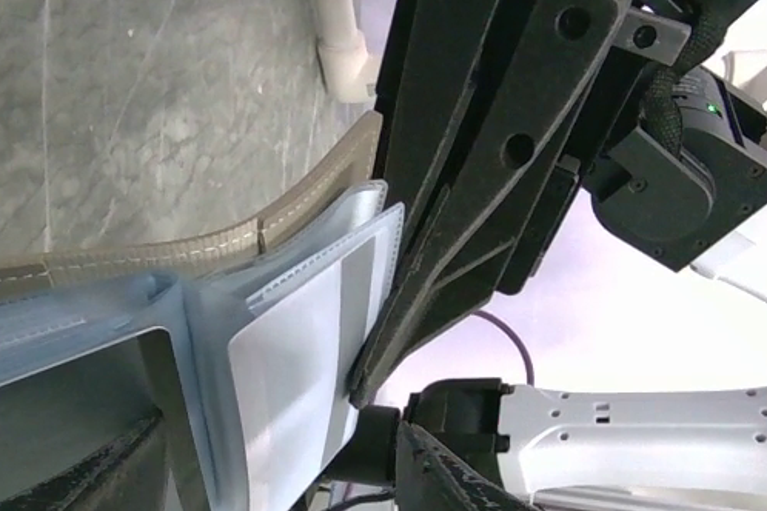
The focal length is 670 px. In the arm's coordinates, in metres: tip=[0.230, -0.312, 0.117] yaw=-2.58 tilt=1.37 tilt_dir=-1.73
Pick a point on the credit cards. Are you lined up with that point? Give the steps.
Credit cards: pixel (291, 385)
Going straight down, the gripper lands at: (224, 429)
Error right in the image ≈ 0.007 m
Error up in the image ≈ 0.010 m
Image right, in the arm's axes = (cos(yaw), sin(yaw)) = (cos(-2.58), sin(-2.58)) = (-0.846, -0.533)
Image up, in the arm's axes = (-sin(yaw), cos(yaw)) = (0.533, -0.846)
Move = error right · image right + error up · image up = 0.007 · (-0.846, -0.533) + 0.010 · (0.533, -0.846) = (-0.001, -0.012) m
Goal = tip + move = (0.230, -0.312) + (-0.001, -0.012) = (0.229, -0.324) m
Length of the move = √((-0.001)² + (-0.012)²) = 0.012 m
Lined up (within 0.02 m)? 0.012 < 0.02, so yes
